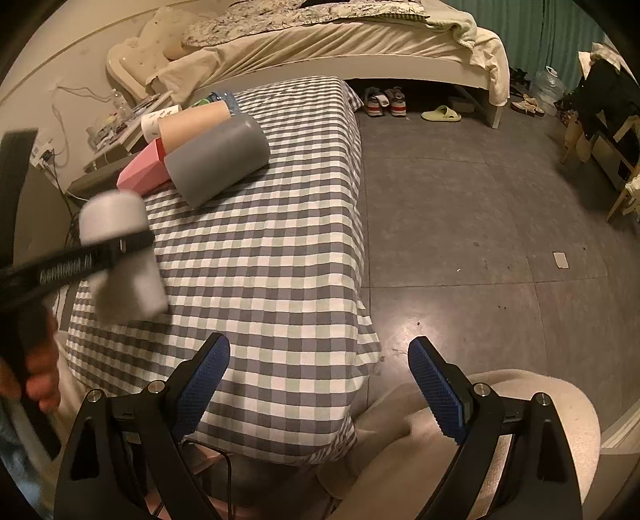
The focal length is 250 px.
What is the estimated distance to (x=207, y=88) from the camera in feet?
3.106

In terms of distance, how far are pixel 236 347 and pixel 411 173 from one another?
3.190 ft

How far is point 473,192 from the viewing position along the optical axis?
0.821 meters

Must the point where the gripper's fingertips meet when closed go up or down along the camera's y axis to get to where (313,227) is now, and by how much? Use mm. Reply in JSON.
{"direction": "up", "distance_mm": 72}

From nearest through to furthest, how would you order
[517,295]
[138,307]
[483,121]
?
[138,307] → [517,295] → [483,121]

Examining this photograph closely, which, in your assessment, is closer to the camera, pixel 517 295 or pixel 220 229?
pixel 220 229

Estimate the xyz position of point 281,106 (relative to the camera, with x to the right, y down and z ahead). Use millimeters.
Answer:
(-63, -267, 339)

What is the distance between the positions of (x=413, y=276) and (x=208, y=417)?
2.241ft

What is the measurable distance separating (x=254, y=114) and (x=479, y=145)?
117.5 centimetres

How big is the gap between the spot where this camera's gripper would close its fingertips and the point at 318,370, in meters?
0.039

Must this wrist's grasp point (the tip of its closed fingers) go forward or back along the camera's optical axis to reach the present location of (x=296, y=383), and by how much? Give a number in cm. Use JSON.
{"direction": "forward", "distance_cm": 2.2}

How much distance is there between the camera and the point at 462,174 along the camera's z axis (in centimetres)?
87.3

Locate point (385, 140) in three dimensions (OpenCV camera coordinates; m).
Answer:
(0.311, -0.613, 1.036)

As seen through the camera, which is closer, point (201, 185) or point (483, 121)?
point (201, 185)

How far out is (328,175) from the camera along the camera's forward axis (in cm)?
23.4

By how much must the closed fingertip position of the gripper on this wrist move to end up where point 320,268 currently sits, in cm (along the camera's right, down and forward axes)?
(0.0, -3.6, 5.8)

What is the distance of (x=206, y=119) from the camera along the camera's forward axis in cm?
22.7

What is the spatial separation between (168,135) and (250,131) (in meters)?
0.103

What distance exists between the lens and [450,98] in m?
1.076

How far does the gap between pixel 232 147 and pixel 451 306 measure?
687 mm

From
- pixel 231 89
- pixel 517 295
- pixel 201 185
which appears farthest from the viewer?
pixel 231 89

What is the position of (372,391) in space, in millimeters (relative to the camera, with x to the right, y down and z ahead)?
(141, 329, 595)

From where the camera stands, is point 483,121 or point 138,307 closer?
point 138,307

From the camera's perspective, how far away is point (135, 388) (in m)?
0.162

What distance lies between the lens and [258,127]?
0.213 meters

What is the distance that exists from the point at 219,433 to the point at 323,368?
9.5cm

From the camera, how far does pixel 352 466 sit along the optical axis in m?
0.326
